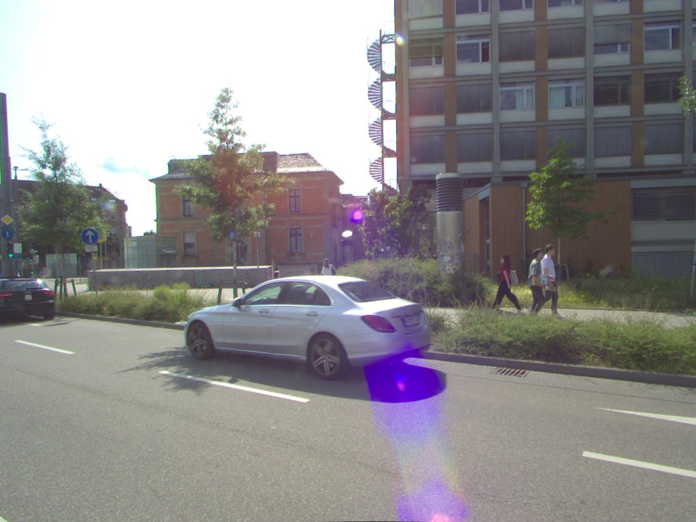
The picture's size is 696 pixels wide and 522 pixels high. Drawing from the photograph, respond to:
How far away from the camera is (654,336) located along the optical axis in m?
5.91

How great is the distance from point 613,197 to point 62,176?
24457 millimetres

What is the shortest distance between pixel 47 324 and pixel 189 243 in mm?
42393

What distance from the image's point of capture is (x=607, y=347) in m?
6.29

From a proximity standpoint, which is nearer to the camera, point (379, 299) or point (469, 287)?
point (379, 299)

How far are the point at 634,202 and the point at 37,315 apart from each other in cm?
2546

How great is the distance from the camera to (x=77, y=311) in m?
16.7

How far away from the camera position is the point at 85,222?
18841 millimetres

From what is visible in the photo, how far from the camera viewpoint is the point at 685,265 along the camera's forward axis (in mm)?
18818

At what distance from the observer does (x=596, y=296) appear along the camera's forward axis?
42.5 feet

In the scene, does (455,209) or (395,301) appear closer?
(395,301)

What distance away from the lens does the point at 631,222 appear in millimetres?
19233

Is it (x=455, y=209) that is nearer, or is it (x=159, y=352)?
(x=159, y=352)

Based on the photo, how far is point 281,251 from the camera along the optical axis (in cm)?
4725

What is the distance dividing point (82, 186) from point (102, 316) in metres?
7.05

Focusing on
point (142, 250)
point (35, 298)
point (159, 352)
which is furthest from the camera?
point (142, 250)

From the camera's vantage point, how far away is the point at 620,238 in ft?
63.3

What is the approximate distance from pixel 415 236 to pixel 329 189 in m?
17.0

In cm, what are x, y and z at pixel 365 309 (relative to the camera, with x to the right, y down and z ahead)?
(24, 65, 588)

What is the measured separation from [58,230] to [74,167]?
2909 millimetres

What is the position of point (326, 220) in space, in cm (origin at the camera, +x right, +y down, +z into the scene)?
(-223, -421, 4631)

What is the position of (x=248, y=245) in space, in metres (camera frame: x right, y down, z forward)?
(-10.76, -1.60, 47.06)

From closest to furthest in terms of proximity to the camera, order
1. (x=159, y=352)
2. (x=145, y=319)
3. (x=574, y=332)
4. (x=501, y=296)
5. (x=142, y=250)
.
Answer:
(x=574, y=332)
(x=159, y=352)
(x=501, y=296)
(x=145, y=319)
(x=142, y=250)
